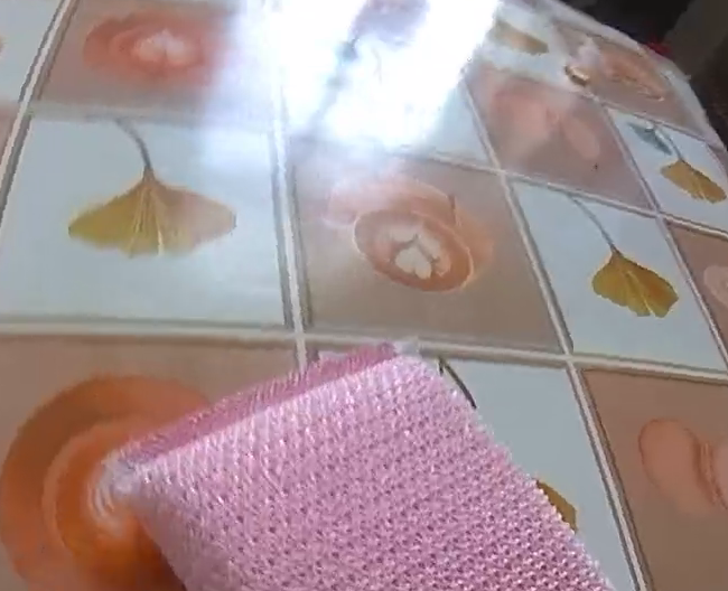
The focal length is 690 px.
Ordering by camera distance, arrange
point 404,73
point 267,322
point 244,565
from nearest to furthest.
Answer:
1. point 244,565
2. point 267,322
3. point 404,73

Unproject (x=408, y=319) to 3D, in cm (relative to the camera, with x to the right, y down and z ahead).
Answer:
(1.4, 0.7, 21.3)

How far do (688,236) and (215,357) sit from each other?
250mm

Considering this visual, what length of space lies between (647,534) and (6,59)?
286 mm

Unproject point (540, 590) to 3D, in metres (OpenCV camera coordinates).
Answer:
(0.036, 0.060, 0.129)

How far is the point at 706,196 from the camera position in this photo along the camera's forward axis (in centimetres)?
35.9

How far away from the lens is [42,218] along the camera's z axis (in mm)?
190

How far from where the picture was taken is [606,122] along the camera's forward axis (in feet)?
1.195

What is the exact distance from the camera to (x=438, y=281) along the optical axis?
229 millimetres

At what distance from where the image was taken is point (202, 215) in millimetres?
212

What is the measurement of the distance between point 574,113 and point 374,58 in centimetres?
11.6

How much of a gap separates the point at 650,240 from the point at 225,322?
20.8 cm

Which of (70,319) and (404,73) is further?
(404,73)

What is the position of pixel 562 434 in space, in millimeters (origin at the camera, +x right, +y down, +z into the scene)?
(62, 43, 206)

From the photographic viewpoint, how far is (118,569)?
13.5 centimetres

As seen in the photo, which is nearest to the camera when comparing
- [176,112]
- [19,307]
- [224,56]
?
[19,307]

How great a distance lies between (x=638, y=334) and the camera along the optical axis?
25.3cm

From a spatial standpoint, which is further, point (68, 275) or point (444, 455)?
point (68, 275)

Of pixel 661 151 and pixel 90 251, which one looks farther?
pixel 661 151

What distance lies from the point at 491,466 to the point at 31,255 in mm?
137

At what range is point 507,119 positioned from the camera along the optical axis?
1.050 ft

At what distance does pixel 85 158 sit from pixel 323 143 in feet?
0.287

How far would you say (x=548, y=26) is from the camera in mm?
426
